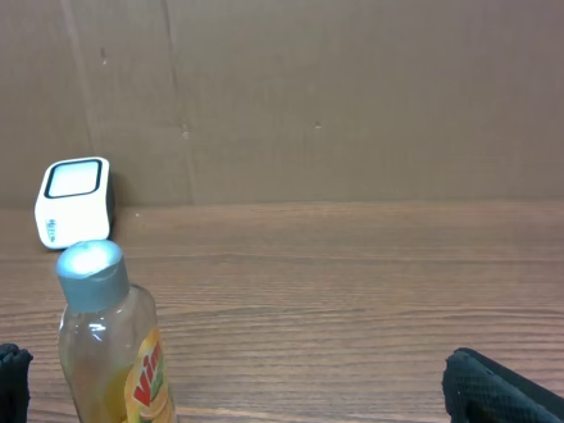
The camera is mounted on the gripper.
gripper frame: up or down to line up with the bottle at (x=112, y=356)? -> It's down.
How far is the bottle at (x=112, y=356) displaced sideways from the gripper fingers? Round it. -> Something like 7 centimeters left.
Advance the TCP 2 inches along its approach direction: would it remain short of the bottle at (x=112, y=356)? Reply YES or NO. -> YES.
